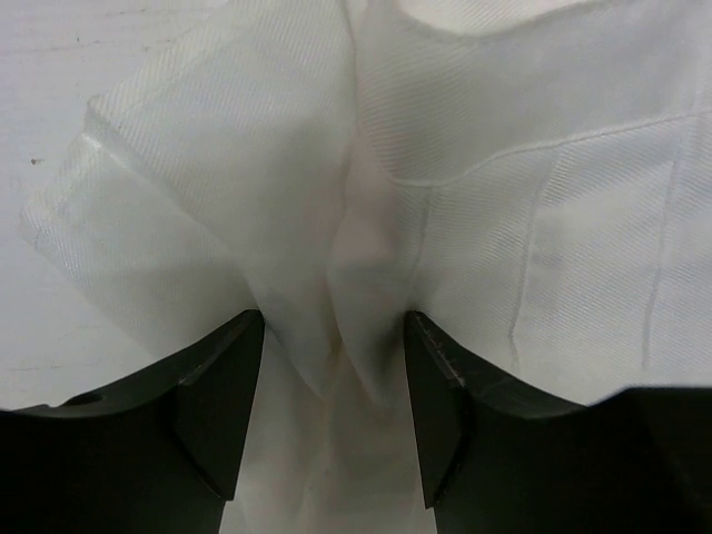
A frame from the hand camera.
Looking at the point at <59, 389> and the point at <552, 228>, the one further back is the point at <59, 389>.
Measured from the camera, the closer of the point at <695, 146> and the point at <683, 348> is the point at <695, 146>.
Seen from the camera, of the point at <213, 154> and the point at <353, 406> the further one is the point at <353, 406>.
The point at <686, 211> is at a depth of 5.3 in.
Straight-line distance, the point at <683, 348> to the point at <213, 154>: 6.8 in.
